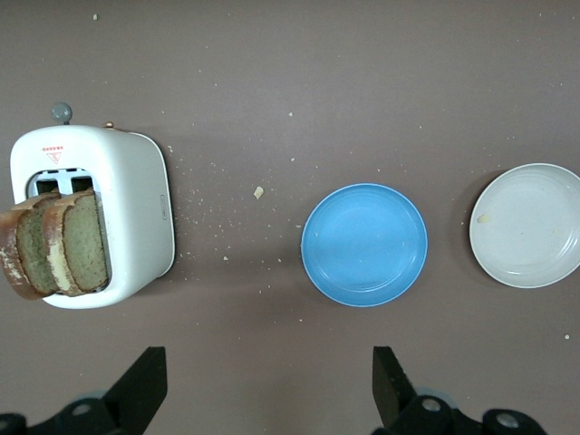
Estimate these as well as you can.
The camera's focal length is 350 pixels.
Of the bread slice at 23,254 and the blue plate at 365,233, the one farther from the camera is the blue plate.
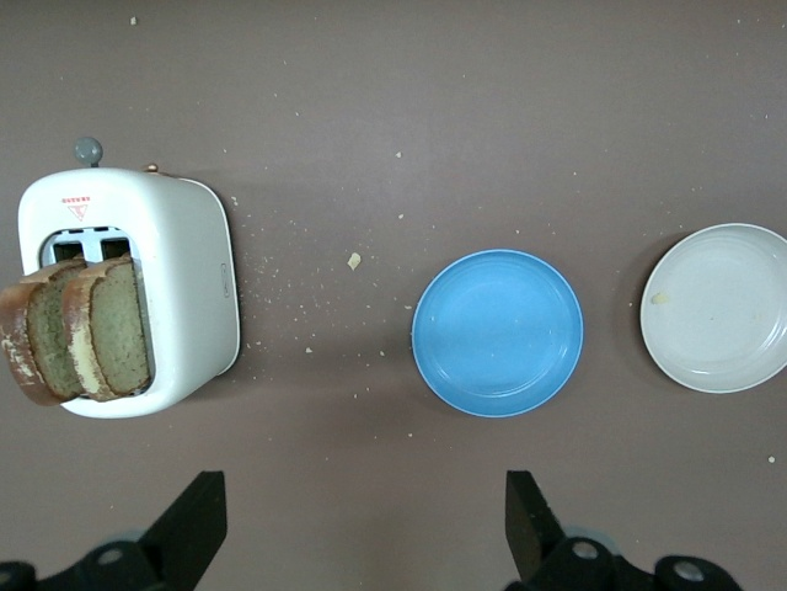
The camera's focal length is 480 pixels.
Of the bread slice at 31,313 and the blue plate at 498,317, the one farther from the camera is the blue plate.
